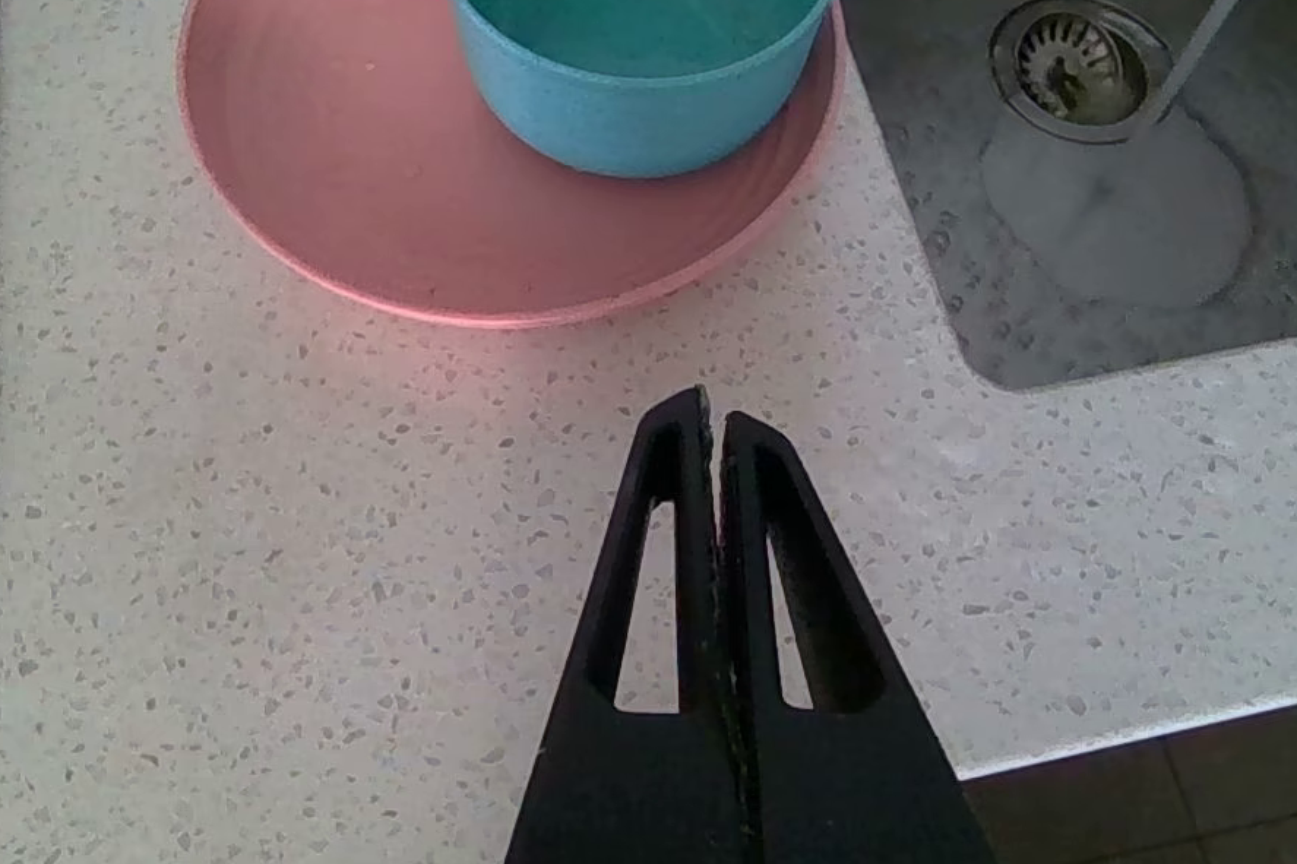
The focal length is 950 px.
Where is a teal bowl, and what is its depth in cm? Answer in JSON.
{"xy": [641, 31], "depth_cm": 30.8}
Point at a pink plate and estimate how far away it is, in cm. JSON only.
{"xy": [373, 174], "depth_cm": 29.4}
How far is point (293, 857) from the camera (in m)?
0.238
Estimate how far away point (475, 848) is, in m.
0.238
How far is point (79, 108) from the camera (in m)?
0.319
